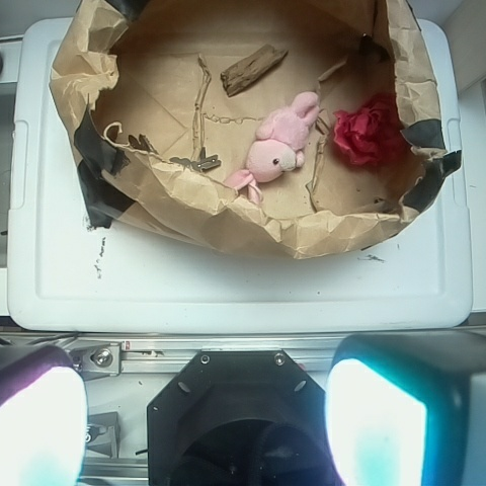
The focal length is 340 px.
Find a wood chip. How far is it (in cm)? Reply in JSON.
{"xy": [253, 69], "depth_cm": 28.8}
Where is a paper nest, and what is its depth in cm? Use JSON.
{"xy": [191, 203], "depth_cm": 17.9}
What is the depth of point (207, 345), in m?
0.287
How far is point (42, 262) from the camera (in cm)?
29.1
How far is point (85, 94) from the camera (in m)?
0.184
